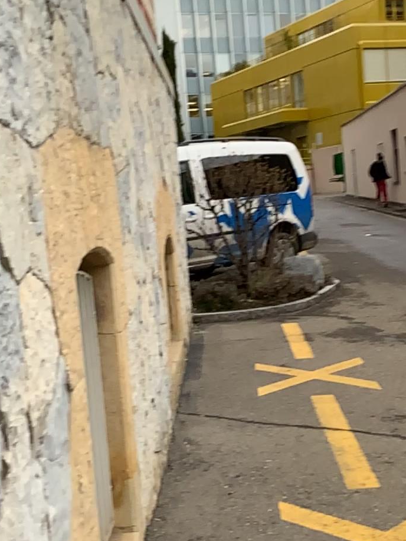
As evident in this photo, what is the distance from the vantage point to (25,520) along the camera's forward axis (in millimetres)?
1855

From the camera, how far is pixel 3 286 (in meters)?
1.68

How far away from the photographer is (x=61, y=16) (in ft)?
8.69

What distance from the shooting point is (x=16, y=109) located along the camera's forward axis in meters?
1.87

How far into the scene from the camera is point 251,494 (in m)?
4.18

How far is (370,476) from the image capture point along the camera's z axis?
4.28m

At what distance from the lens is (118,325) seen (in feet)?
10.8
